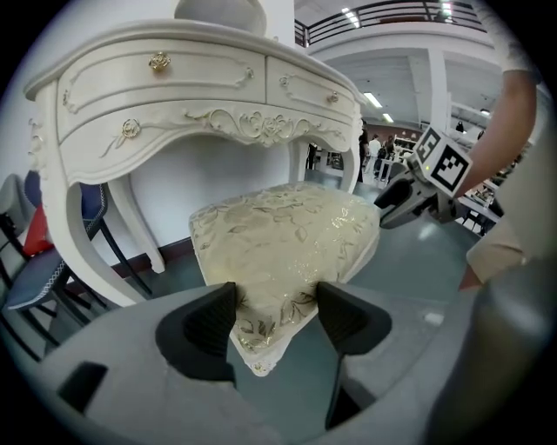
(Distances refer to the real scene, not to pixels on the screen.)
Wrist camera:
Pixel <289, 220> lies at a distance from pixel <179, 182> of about 24 inches.
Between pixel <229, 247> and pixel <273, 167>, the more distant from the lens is pixel <273, 167>.
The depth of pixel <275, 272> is 4 inches.
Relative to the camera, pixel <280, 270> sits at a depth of 4 inches.
